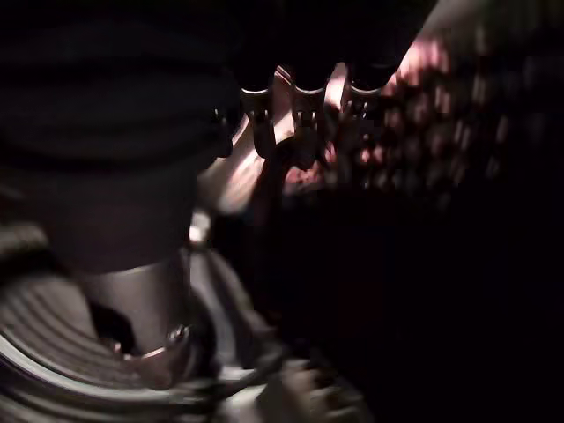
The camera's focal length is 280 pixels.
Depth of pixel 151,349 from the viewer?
3 in
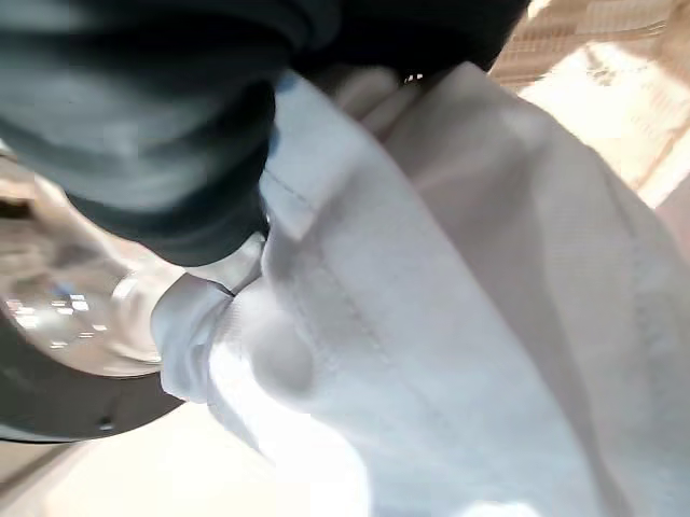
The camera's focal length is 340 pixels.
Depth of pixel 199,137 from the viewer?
3 in
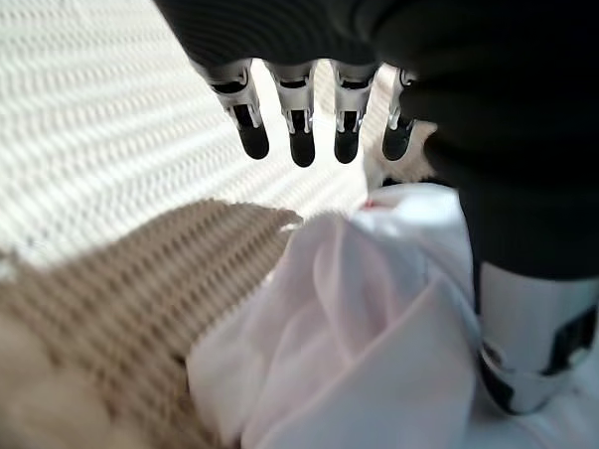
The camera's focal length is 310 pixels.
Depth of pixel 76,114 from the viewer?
7 in
